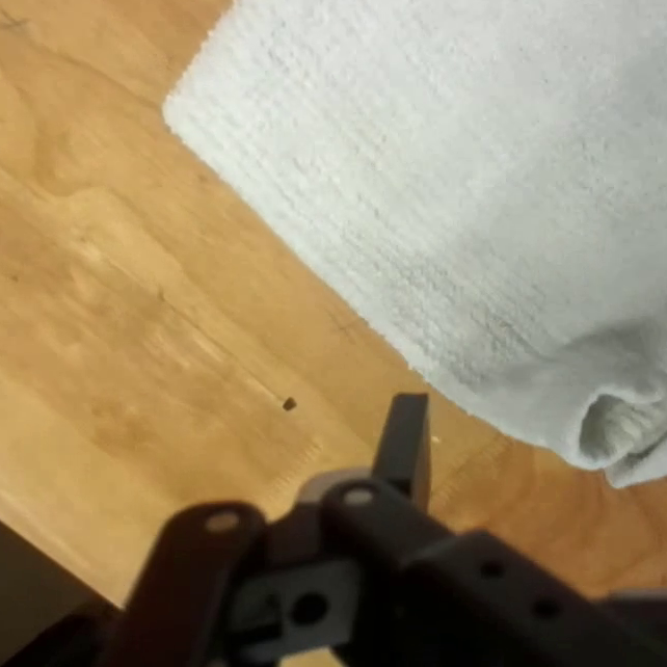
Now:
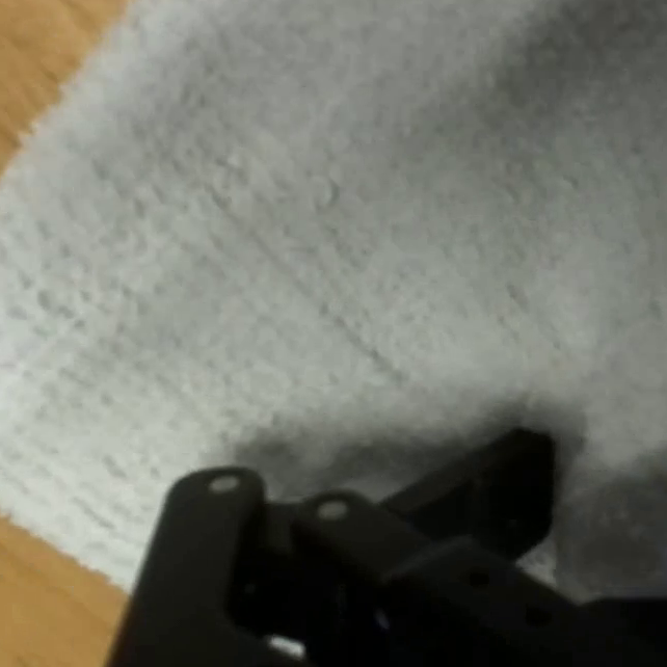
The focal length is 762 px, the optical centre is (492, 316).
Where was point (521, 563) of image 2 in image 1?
on the gripper
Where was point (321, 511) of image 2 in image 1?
on the gripper
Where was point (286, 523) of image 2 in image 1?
on the gripper
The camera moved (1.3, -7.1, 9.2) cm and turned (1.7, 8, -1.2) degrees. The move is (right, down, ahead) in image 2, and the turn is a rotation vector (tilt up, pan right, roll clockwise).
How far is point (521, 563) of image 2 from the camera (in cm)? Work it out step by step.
Same point in image 1: it moves with the camera, so can't triangulate
Depth ≈ 9.2 cm
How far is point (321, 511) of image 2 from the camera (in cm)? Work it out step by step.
Same point in image 1: it moves with the camera, so can't triangulate
Depth ≈ 11.1 cm
